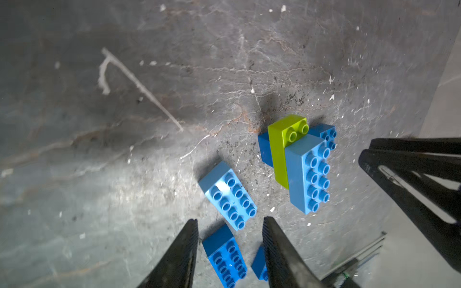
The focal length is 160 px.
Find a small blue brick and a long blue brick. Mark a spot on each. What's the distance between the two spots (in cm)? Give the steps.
Small blue brick: pixel (220, 244), depth ≈ 16.6 cm
Long blue brick: pixel (263, 138), depth ≈ 17.1 cm
Gap across the image ≈ 11.2 cm
Depth gap = 17.1 - 16.6 = 0.5 cm
Total distance = sqrt(gap across the image^2 + depth gap^2) = sqrt(11.2^2 + 0.5^2) = 11.2 cm
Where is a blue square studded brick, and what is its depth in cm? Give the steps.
Location: (223, 189)
Opposite edges: (216, 208), (242, 186)
Apparent size = sqrt((242 - 216)^2 + (208 - 186)^2) = 34 px
True size ≈ 3.0 cm
Depth = focal length * true size / apparent size = 160 * 3.0 / 34 = 14.1 cm
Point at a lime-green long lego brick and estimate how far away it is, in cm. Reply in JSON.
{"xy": [290, 128], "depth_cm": 14.4}
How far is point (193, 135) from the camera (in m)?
0.140
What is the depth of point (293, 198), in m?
0.157
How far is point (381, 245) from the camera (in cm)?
58.3
